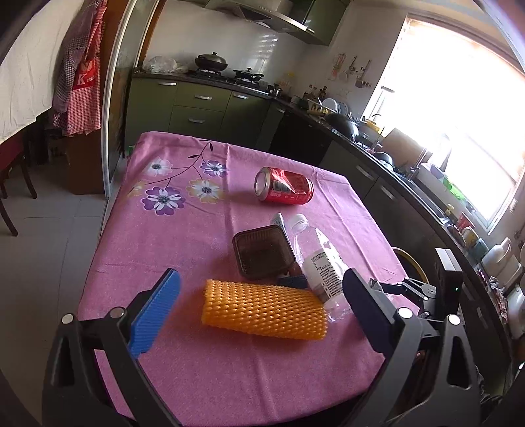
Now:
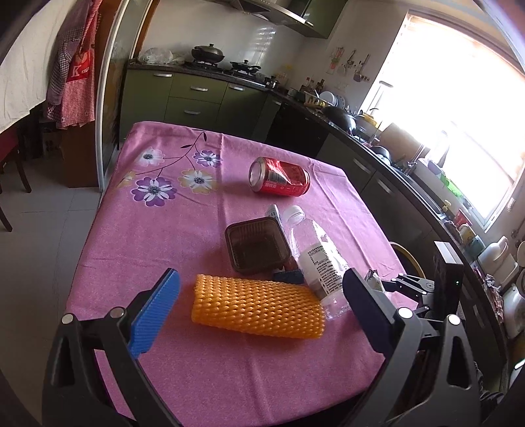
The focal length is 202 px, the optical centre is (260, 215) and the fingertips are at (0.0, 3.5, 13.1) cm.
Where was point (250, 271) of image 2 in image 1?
[257, 277]
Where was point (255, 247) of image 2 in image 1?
[261, 254]
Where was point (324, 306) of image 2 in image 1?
[327, 310]
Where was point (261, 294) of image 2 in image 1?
[267, 297]
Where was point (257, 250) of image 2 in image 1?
[263, 257]
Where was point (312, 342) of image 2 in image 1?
[315, 343]
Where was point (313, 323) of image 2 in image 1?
[317, 324]
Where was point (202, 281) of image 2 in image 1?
[212, 285]
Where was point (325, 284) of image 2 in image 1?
[327, 288]
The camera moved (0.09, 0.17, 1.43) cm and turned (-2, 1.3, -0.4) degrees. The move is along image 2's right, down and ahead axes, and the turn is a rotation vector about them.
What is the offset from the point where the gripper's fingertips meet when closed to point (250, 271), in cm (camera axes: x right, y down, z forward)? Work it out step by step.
Same point in image 1: (257, 277)
Lens distortion: small
Without the rotation = (257, 277) rotated by (2, -1.3, 0.4) degrees = (252, 269)
Parallax in x = 252 − 250 = 2 px, too small to triangulate
Depth ≈ 21.8 cm
Right of the camera ≈ -1.1 cm
Down from the camera ≈ 6.3 cm
From the fingertips = (right, down, depth) − fingertips = (-1.1, 6.3, 21.8) − (0.0, 3.5, 13.1) = (-1.1, 2.8, 8.7) cm
Is that point where the fingertips would close? no
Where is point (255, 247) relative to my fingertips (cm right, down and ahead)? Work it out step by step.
Same point in image 1: (261, 254)
Lens distortion: small
Without the rotation = (261, 254) rotated by (2, -1.3, 0.4) degrees = (256, 247)
Parallax in x = 256 − 255 = 1 px, too small to triangulate
Depth ≈ 23.7 cm
Right of the camera = (x − centre x) × depth / focal length = (255 − 260) × 23.7 / 202 = -0.6 cm
Down from the camera = (y − centre y) × depth / focal length = (247 − 215) × 23.7 / 202 = 3.8 cm
From the fingertips = (right, down, depth) − fingertips = (-0.6, 3.8, 23.7) − (0.0, 3.5, 13.1) = (-0.6, 0.3, 10.6) cm
Is that point where the fingertips would close? no
